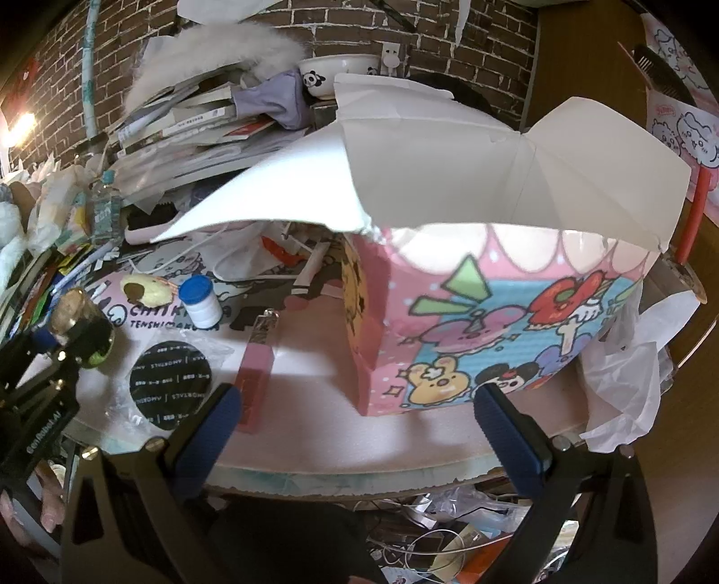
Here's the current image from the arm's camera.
Q: Can you see the black round packet? Return a boolean.
A: true
Q: Checking: how far is the pink stick box from my camera right now?
A: around 6.5 in
Q: Can the camera see the blue cap right now? Return a boolean.
A: true
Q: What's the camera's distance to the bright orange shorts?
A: not in this picture
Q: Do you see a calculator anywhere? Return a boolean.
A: false
Q: I'd like the distance from the camera to the spot at pixel (579, 185).
A: around 4.9 in
Q: Camera-wise, the spot at pixel (434, 290) or the spot at pixel (366, 367), which is closer?
A: the spot at pixel (434, 290)
